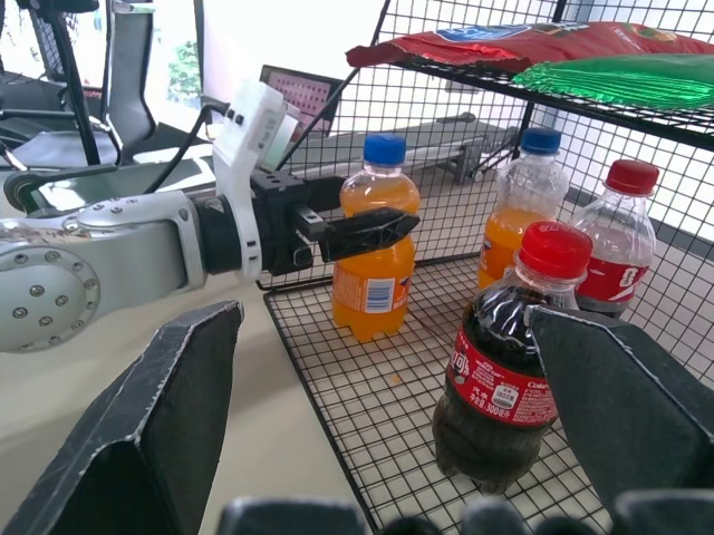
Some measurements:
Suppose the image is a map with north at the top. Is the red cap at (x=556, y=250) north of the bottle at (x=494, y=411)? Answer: yes
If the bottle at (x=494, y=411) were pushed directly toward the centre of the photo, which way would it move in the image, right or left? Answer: left
